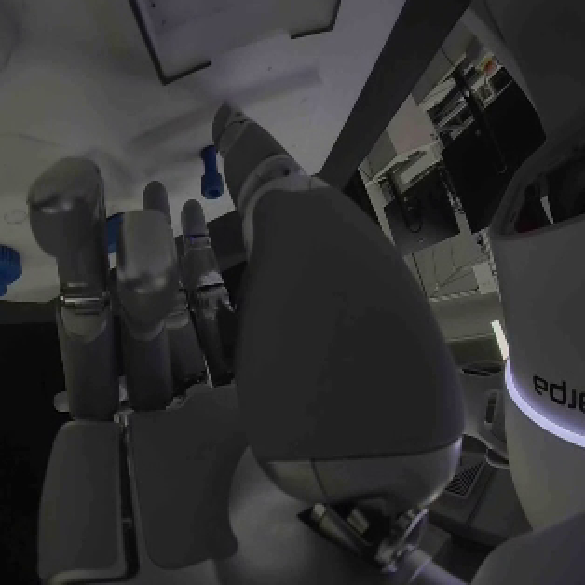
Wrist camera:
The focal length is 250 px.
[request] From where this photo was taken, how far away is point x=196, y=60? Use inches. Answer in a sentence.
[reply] Its depth is about 2.4 in.
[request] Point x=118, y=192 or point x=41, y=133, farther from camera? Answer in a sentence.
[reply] That's point x=118, y=192.
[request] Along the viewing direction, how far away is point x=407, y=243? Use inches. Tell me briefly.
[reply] About 60.5 in from the camera.
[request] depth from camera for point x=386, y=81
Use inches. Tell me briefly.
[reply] 6.4 in or so.
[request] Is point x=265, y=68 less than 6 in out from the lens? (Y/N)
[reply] Y
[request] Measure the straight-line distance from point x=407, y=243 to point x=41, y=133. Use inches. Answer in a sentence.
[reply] My estimate is 67.5 in.
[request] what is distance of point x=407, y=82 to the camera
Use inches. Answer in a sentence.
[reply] Its depth is about 7.1 in.
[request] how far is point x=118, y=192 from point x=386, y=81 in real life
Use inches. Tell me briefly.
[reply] About 8.2 in apart.
